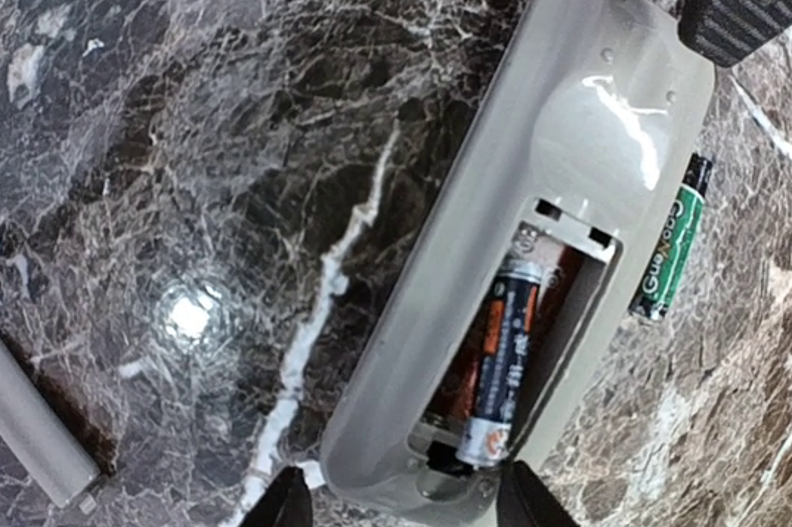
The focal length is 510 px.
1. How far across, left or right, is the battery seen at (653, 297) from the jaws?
right: 0.060 m
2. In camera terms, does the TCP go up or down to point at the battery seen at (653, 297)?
up
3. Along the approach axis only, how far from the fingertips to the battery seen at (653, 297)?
0.031 m
